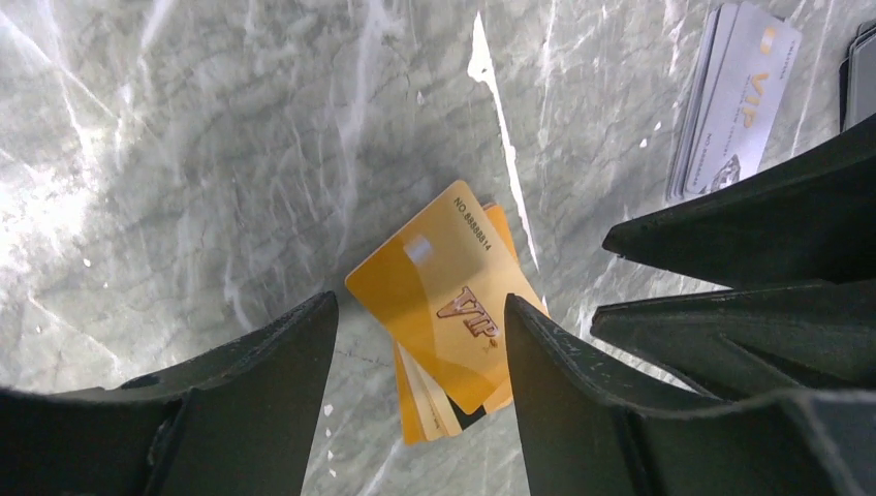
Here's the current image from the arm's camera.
How far is the silver-grey VIP card at (764, 40) from my fingertips? In metres, please.
Answer:
0.213
How much lateral travel brings the tool tip in line with the orange-gold card at (436, 279)? In metres, please. Positive means right.
Answer:
0.006
